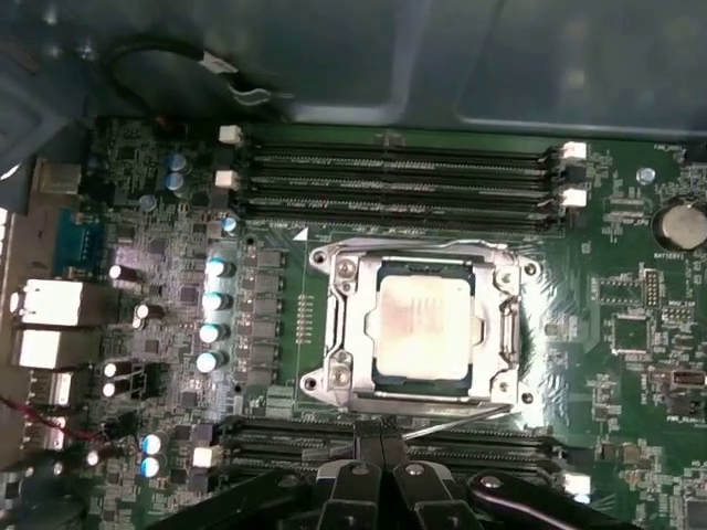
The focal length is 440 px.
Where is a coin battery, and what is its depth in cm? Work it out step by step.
Position in the image: (676, 226)
Edges: (682, 204), (682, 250)
Apparent size = 250 - 204 = 46 px
Actual size ≈ 2.0 cm
Depth = focal length * actual size / apparent size = 440 * 2.0 / 46 = 19.1 cm
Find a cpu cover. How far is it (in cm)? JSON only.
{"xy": [356, 320], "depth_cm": 18.9}
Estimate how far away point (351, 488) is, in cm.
10.0
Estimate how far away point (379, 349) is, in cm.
18.6
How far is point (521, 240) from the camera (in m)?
0.196
